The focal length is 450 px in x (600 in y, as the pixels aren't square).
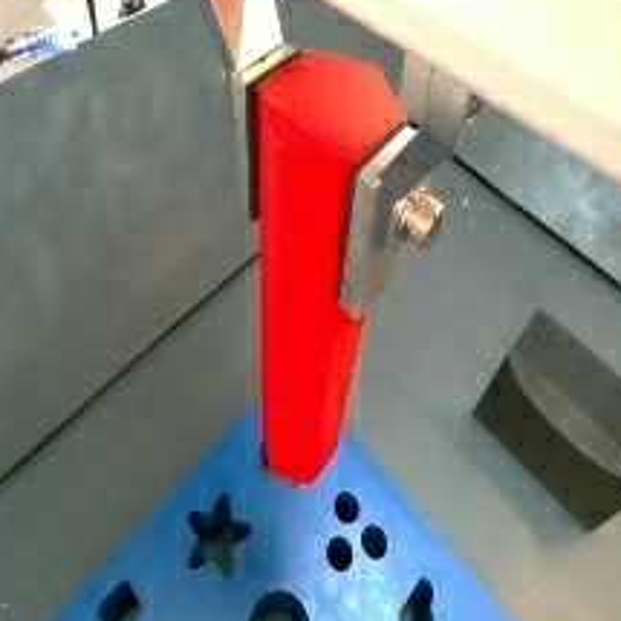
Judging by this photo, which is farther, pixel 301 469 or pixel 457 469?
pixel 457 469

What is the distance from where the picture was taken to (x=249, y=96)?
0.448 feet

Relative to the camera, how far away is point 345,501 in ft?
1.133

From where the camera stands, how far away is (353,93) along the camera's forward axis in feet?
0.453

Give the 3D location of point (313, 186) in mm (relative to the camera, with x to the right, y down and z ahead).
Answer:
(1, -26, 127)

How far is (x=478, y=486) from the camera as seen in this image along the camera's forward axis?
1.327ft

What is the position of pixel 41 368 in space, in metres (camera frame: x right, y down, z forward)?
(-0.231, 0.037, 0.372)

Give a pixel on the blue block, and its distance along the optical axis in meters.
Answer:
(171, 579), 0.296 meters

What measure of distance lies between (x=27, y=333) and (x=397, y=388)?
33.5cm

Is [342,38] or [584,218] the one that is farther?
[342,38]

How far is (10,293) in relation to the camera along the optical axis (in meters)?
0.356

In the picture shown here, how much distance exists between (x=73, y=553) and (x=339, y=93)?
1.122ft

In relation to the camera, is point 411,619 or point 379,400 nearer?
point 411,619

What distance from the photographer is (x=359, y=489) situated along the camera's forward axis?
340 mm

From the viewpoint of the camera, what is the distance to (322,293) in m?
0.149

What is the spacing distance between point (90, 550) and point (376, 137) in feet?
1.118

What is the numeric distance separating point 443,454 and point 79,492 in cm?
31.9

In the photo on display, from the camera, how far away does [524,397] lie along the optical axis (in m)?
0.386
